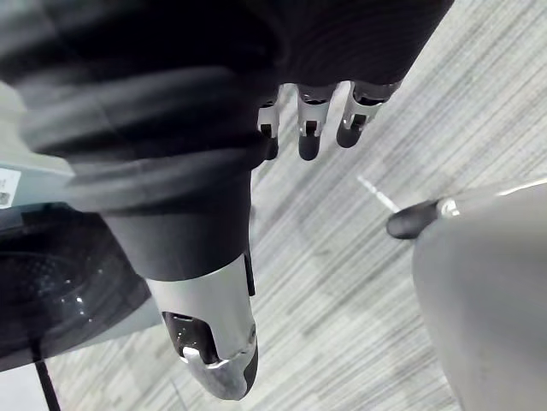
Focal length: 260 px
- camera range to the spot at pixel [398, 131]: 55.2 cm
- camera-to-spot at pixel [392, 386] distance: 53.4 cm
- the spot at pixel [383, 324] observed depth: 54.9 cm
